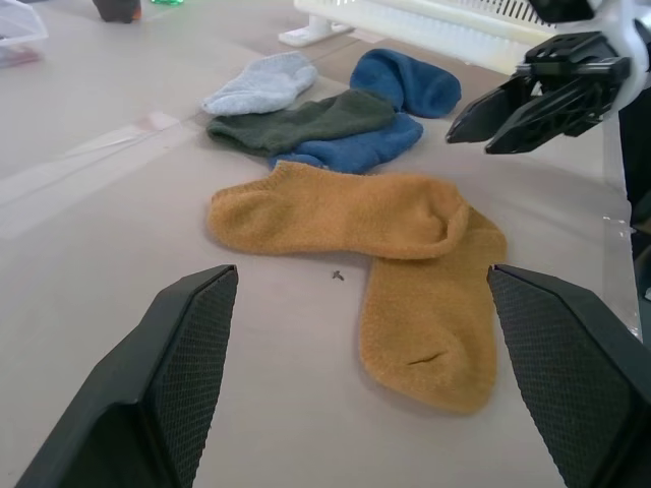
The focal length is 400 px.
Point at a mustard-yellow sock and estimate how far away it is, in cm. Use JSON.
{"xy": [306, 208], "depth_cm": 27.2}
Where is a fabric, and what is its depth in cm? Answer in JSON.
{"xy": [353, 112], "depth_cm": 37.8}
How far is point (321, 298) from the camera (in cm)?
22.7
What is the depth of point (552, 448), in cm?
7.5
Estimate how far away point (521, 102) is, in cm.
28.6
